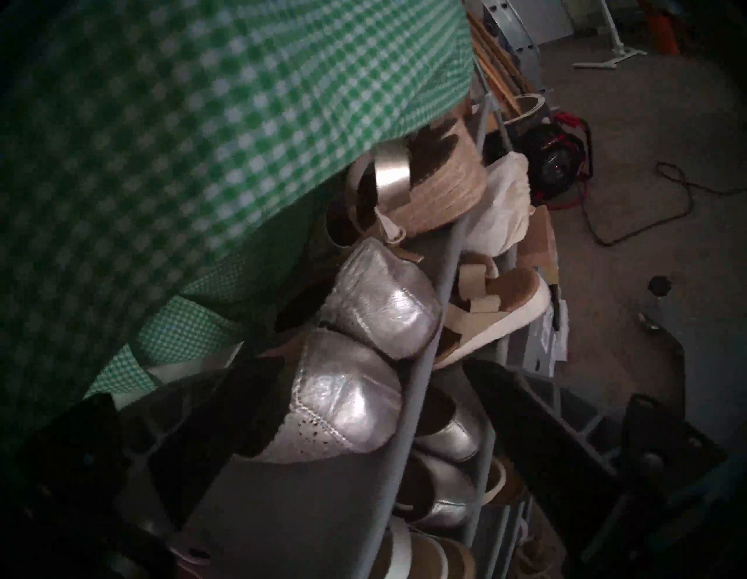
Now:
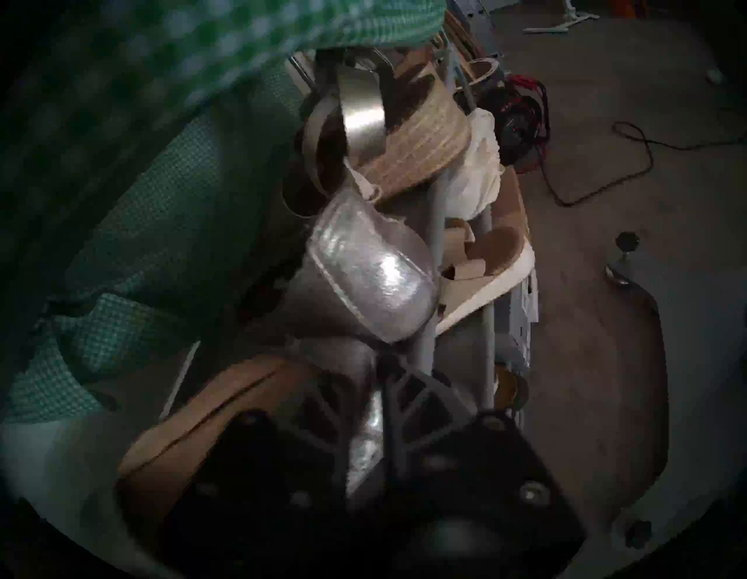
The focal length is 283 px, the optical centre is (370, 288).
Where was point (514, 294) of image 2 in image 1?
[532, 330]
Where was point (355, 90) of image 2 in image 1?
[387, 154]
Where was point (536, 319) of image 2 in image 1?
[563, 358]
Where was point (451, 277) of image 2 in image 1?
[467, 309]
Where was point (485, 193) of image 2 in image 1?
[512, 232]
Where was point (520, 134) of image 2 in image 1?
[561, 170]
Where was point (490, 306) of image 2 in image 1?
[505, 340]
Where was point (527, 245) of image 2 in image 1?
[542, 287]
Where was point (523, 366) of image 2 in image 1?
hidden
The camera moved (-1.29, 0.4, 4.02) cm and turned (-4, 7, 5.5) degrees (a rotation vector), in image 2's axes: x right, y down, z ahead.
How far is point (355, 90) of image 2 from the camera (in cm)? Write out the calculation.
In image 1: (387, 154)
Lens distortion: too large to triangulate
Depth by eye: about 16.0 cm
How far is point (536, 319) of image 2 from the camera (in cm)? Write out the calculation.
In image 1: (563, 358)
Lens distortion: too large to triangulate
Depth by eye: about 77.7 cm
